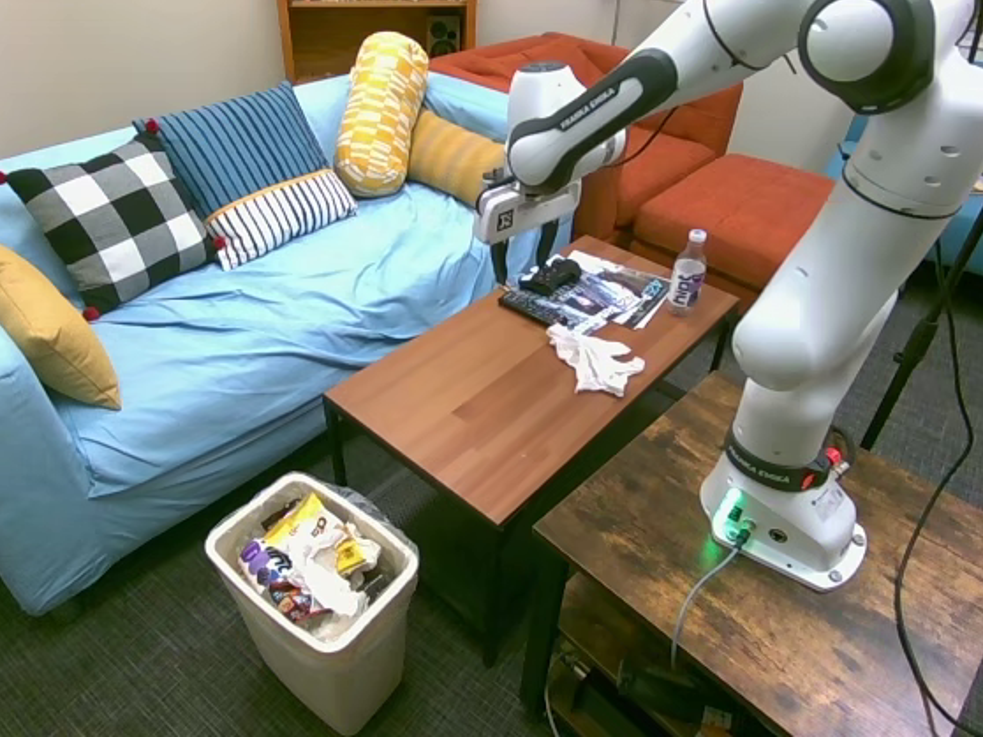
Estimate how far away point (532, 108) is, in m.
0.976
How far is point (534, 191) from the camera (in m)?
0.924
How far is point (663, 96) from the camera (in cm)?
77.9
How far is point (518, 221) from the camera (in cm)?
109.6
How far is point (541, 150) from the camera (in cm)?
88.4
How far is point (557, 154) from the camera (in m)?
0.876
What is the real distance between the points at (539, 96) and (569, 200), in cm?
22.5
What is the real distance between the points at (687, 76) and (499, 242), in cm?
41.4
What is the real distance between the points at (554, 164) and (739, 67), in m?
0.237
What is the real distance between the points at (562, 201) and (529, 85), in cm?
23.0
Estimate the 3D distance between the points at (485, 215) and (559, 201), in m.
0.150
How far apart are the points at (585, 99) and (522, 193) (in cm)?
25.7
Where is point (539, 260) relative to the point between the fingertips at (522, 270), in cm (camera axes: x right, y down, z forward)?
3.2, -1.9, 1.5
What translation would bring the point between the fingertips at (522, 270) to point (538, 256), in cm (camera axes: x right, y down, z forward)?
2.9, -2.5, 1.6
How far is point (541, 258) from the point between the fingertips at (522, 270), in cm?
4.2
